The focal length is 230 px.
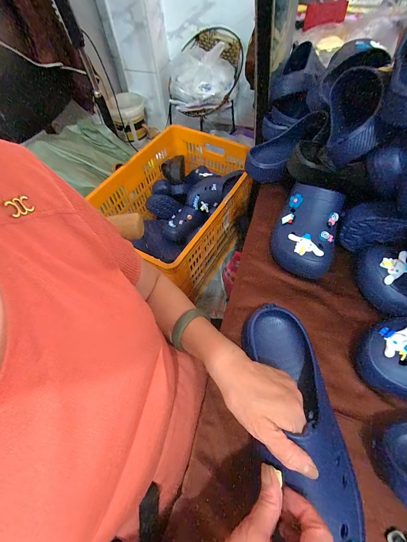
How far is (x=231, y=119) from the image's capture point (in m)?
1.582

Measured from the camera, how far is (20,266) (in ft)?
0.590

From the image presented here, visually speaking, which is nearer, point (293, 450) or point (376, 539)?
point (293, 450)

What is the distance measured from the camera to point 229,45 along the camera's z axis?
1.279 meters

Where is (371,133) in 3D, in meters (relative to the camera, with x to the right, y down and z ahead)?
(0.256, -0.211, 0.358)

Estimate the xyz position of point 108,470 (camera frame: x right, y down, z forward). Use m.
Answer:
(-0.077, 0.161, 0.189)

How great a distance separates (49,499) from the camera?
159 millimetres

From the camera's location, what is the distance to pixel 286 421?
0.725 ft

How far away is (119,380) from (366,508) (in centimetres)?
32.1

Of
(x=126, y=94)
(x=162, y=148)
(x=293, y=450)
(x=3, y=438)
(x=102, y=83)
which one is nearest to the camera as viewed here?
(x=3, y=438)

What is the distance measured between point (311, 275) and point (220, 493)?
331 mm

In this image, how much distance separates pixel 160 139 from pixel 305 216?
898mm

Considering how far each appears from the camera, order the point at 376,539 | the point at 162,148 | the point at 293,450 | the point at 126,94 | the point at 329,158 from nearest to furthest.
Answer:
the point at 293,450 → the point at 376,539 → the point at 329,158 → the point at 162,148 → the point at 126,94

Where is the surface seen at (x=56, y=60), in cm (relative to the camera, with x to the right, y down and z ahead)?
(-62.3, -89.2, 99.2)

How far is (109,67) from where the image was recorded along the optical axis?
1530 mm

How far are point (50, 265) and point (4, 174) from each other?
3.11 inches

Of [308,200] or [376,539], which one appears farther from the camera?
[308,200]

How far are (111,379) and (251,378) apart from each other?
0.139 meters

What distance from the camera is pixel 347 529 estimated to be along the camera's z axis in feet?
0.734

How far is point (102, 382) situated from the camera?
0.647 feet

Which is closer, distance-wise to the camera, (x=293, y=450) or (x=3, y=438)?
(x=3, y=438)

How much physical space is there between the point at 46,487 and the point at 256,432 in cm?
16.8

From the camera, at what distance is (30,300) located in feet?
0.582
